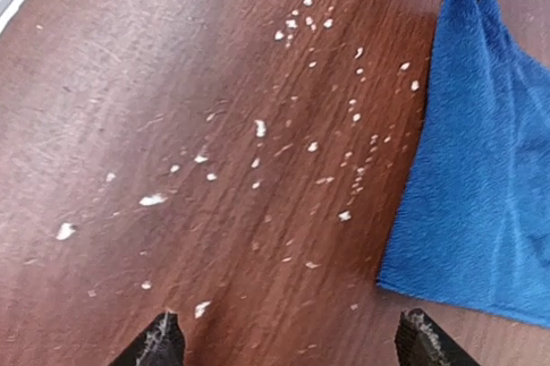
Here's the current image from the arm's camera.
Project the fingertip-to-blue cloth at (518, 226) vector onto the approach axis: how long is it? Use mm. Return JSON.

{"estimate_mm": 64}

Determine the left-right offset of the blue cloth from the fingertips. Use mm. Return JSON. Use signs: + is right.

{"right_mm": 111}

